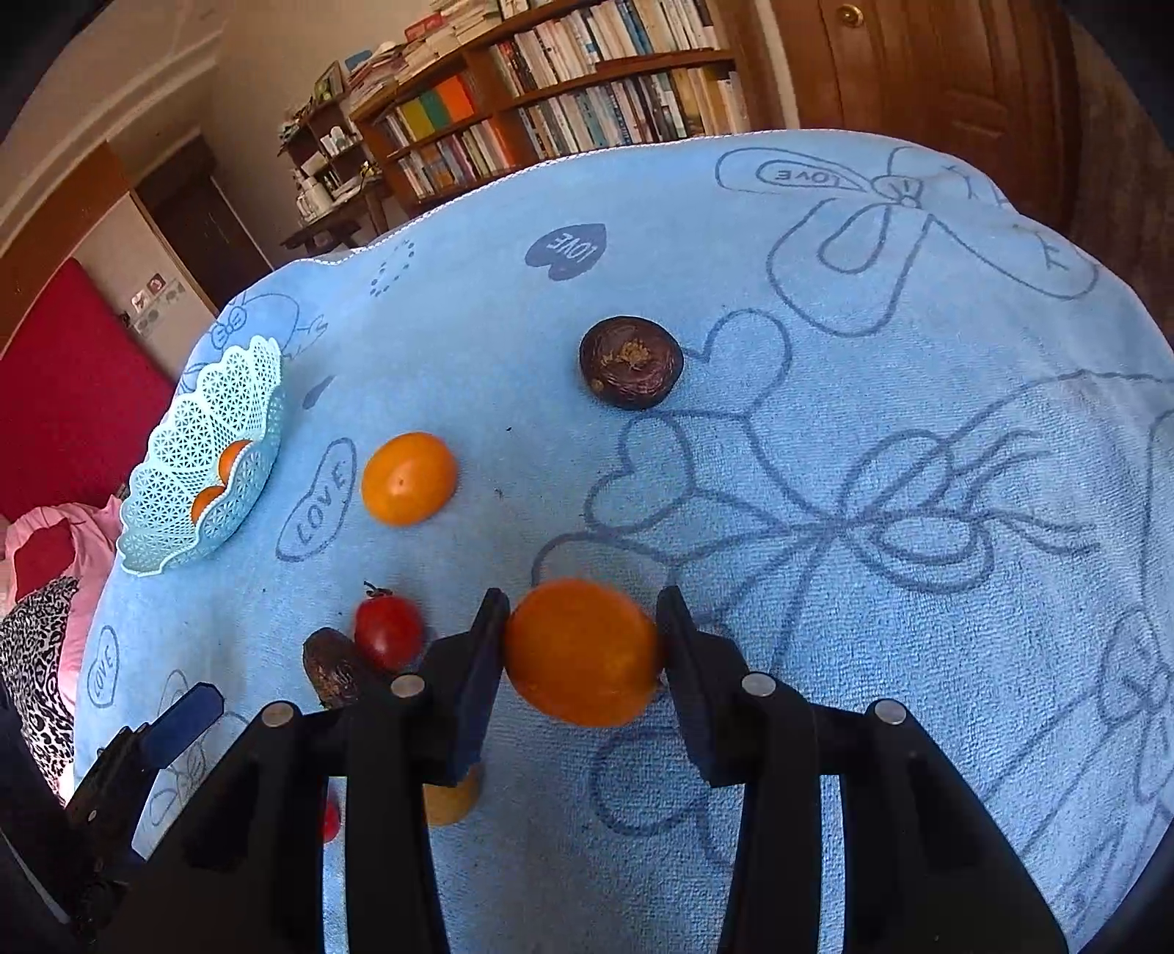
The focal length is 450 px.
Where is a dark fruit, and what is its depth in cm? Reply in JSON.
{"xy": [629, 362], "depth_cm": 17.7}
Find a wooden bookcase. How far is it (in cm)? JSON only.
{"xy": [499, 104], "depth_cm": 105.3}
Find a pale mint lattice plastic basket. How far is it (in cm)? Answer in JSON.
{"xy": [238, 398], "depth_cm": 31.6}
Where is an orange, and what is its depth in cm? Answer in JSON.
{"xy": [580, 647], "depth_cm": 9.9}
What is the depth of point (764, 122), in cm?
80.2
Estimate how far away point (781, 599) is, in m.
0.12
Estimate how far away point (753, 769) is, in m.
0.06
